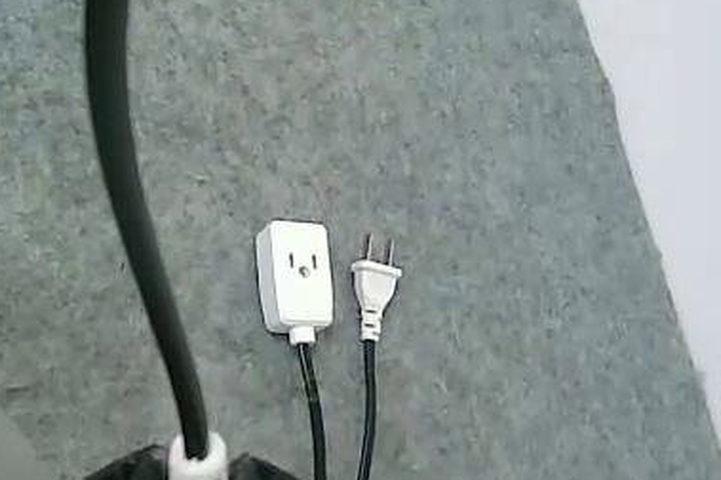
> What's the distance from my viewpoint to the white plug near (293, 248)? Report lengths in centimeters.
Somewhere near 39.3 cm.
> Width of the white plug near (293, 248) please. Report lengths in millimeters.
It's about 34 mm across.
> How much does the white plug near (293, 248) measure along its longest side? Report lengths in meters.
close to 0.056 m
